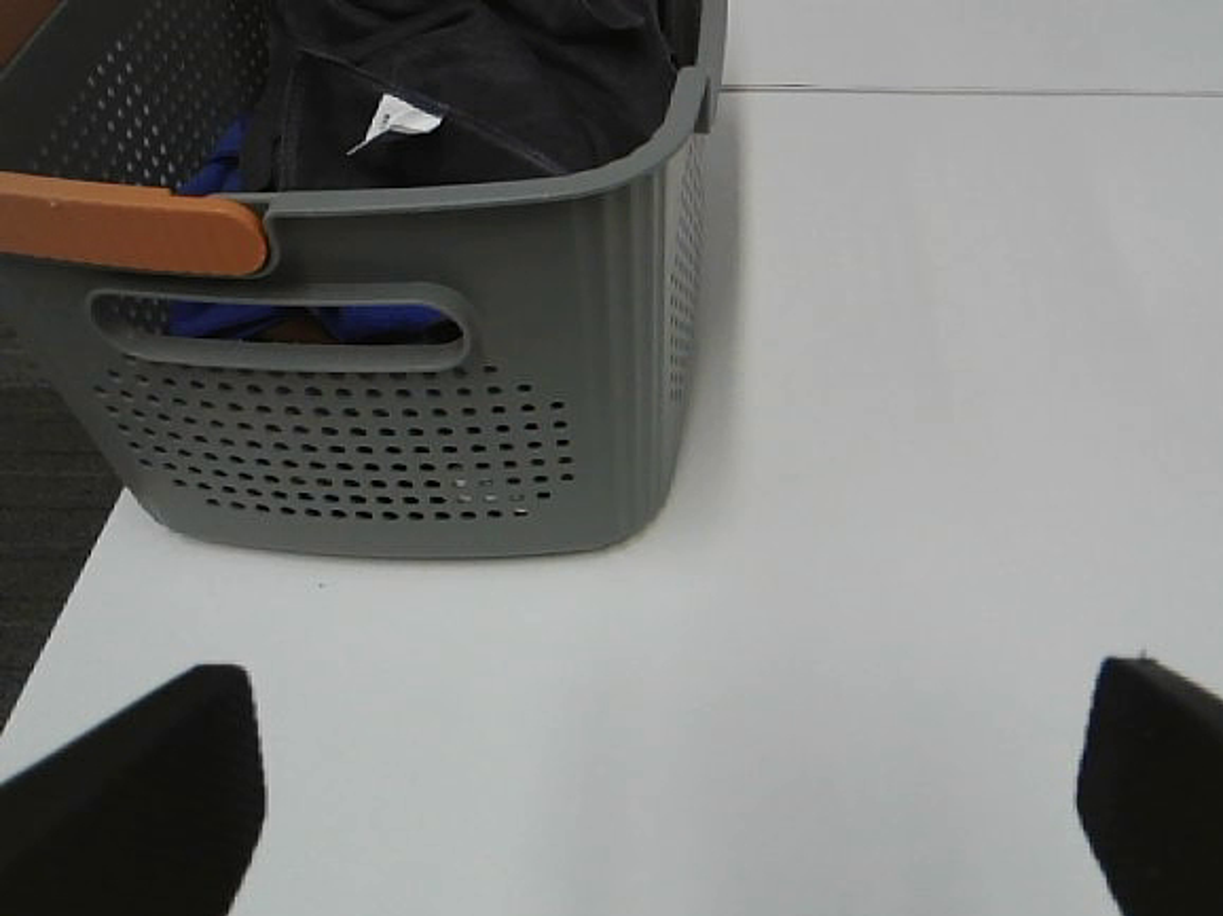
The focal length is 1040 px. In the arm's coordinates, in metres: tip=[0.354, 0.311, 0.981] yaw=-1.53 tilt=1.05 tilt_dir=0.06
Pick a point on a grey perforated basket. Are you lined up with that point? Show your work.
Grey perforated basket: pixel (426, 443)
Going straight down, the gripper lands: below the image
Gap right in the image ≈ -0.090 m
Gap up in the image ≈ 0.196 m
Image right, in the arm's axes = (cos(yaw), sin(yaw)) = (cos(-1.53), sin(-1.53)) = (0.041, -0.999)
Image up, in the arm's axes = (-sin(yaw), cos(yaw)) = (0.999, 0.041)
Move = gap right × image right + gap up × image up = -0.090 × (0.041, -0.999) + 0.196 × (0.999, 0.041) = (0.192, 0.098) m
New position = tip + move = (0.354, 0.311) + (0.192, 0.098) = (0.546, 0.409) m
Length of the move = √(0.192² + 0.098²) = 0.216 m
Lined up (within 0.02 m)? 0.216 ≥ 0.02, so no
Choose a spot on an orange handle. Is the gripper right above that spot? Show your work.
Orange handle: pixel (125, 225)
Going straight down, the gripper lands: below the image
Gap right in the image ≈ -0.153 m
Gap up in the image ≈ 0.188 m
Image right, in the arm's axes = (cos(yaw), sin(yaw)) = (cos(-1.53), sin(-1.53)) = (0.041, -0.999)
Image up, in the arm's axes = (-sin(yaw), cos(yaw)) = (0.999, 0.041)
Move = gap right × image right + gap up × image up = -0.153 × (0.041, -0.999) + 0.188 × (0.999, 0.041) = (0.182, 0.161) m
New position = tip + move = (0.354, 0.311) + (0.182, 0.161) = (0.536, 0.472) m
Length of the move = √(0.182² + 0.161²) = 0.243 m
Lined up (within 0.02 m)? 0.243 ≥ 0.02, so no
